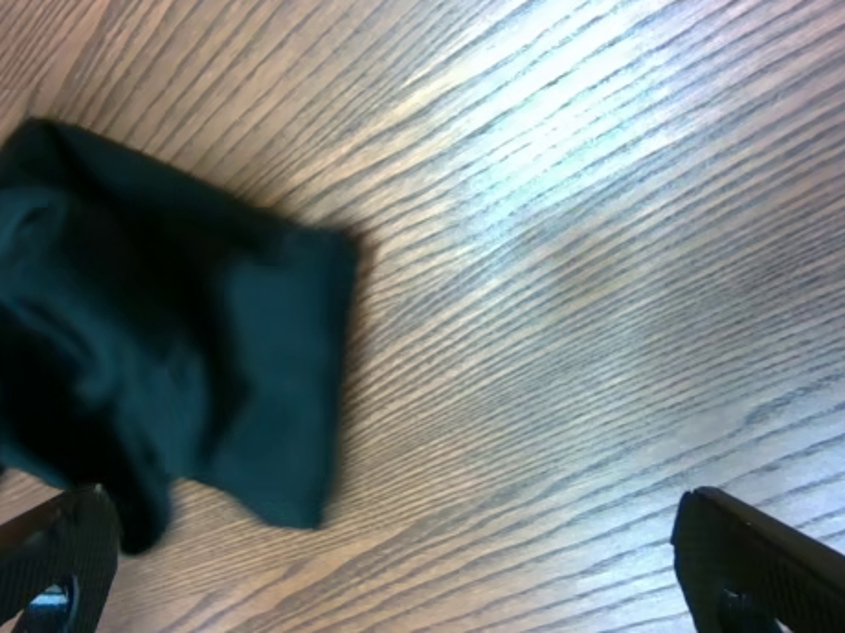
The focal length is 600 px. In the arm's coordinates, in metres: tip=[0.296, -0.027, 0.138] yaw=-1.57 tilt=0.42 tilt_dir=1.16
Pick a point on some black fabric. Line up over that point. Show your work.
Black fabric: at (153, 305)
Where the gripper would land: (542, 298)
Offset right in the picture ≈ -0.175 m
Offset up in the picture ≈ -0.017 m
Picture right, in the arm's axes = (cos(yaw), sin(yaw)) = (cos(-1.57), sin(-1.57)) = (0.001, -1.000)
Picture up, in the arm's axes = (-sin(yaw), cos(yaw)) = (1.000, 0.001)
Move = offset right · picture right + offset up · picture up = -0.175 · (0.001, -1.000) + (-0.017) · (1.000, 0.001) = (-0.017, 0.175) m
New position = tip + move = (0.296, -0.027) + (-0.017, 0.175) = (0.279, 0.148) m
Length of the move = √((-0.017)² + 0.175²) = 0.176 m
Lined up already (within 0.02 m)? 0.176 ≥ 0.02, so no
